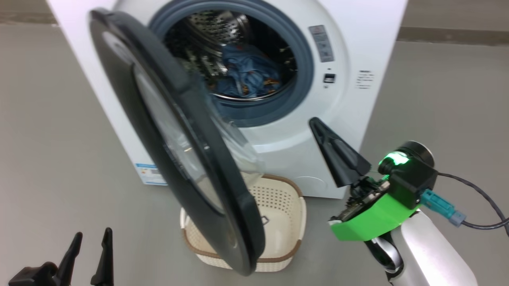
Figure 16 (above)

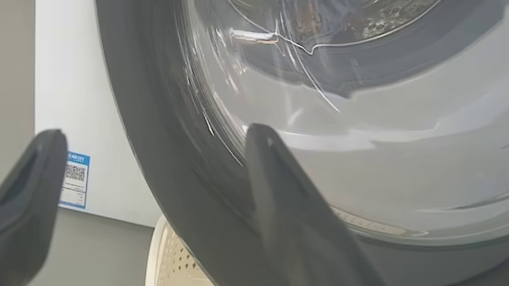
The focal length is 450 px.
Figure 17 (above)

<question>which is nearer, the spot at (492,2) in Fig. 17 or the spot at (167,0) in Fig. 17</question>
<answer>spot at (167,0) in Fig. 17</answer>
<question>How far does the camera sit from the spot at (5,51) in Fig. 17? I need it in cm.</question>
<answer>83.4</answer>
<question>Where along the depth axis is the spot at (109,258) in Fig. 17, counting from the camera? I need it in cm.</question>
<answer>59.7</answer>
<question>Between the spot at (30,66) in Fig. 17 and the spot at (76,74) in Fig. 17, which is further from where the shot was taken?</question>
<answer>spot at (30,66) in Fig. 17</answer>
